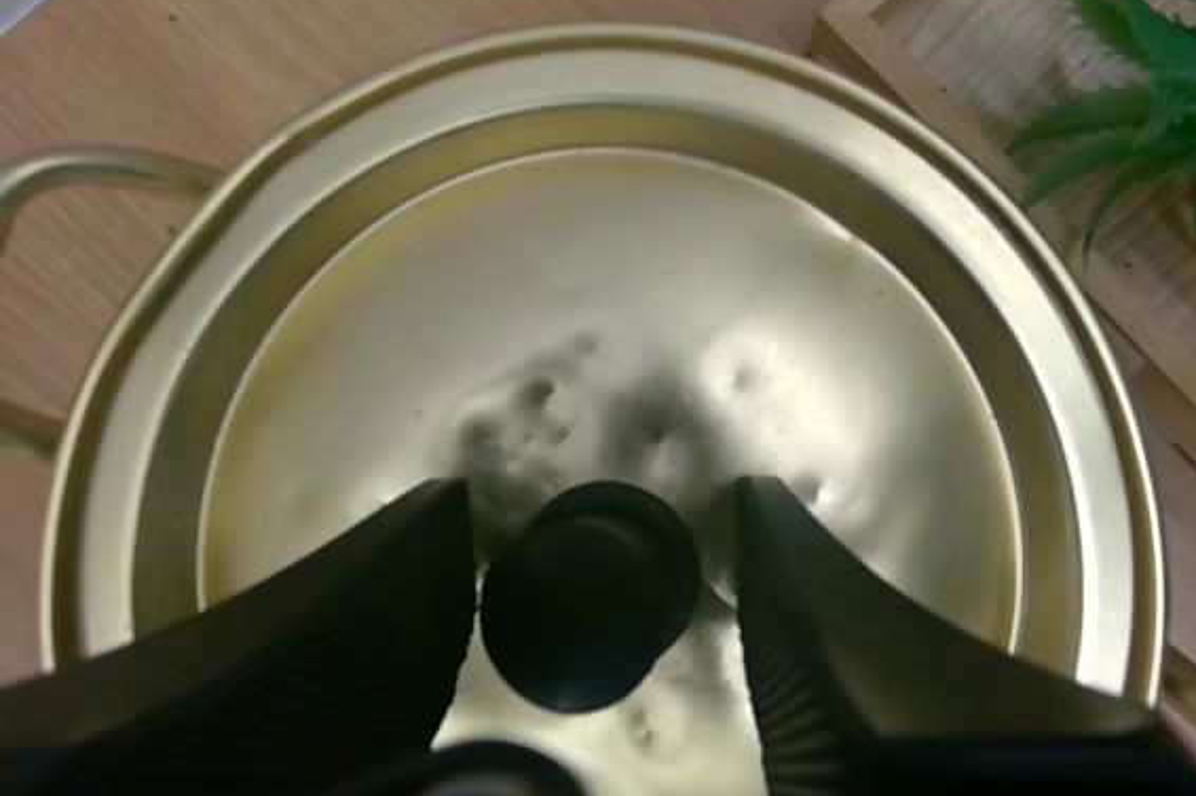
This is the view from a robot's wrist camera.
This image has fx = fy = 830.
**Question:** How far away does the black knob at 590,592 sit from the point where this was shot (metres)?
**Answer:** 0.109 metres.

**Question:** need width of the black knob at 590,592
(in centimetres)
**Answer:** 3.4 centimetres.

